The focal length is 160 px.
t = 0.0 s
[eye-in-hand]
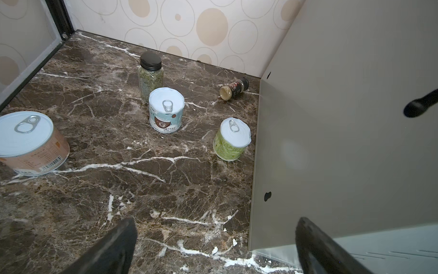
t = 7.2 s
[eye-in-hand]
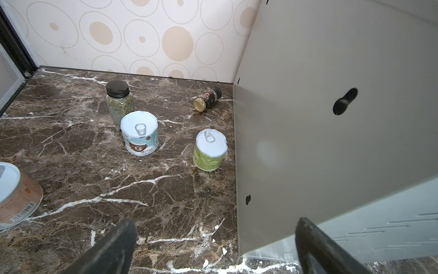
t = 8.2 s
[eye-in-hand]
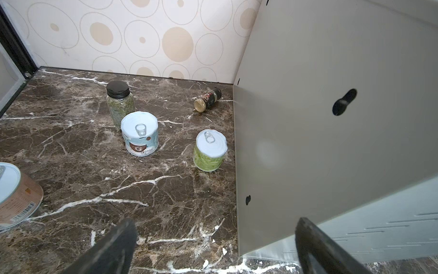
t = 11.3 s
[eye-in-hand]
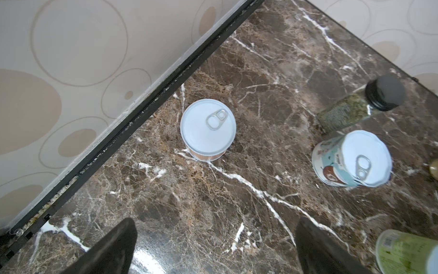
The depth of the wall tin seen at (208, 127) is 21.7 centimetres.
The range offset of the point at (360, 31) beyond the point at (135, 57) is 13.1 centimetres.
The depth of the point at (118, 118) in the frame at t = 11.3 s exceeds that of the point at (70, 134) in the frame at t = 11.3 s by 6.3 centimetres.
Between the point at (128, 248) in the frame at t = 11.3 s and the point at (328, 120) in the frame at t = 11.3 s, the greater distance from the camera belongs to the point at (328, 120) in the frame at t = 11.3 s.
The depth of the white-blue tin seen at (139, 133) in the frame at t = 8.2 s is 33.5 centimetres.
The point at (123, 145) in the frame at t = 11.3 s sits 25.7 centimetres from the camera.
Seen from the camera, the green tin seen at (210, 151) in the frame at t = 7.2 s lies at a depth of 35.3 centimetres.
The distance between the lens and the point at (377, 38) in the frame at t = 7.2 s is 12.3 centimetres.
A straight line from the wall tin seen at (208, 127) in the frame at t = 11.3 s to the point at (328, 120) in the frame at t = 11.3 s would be 21.2 centimetres long.
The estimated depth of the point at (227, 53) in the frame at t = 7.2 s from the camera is 60.9 centimetres.
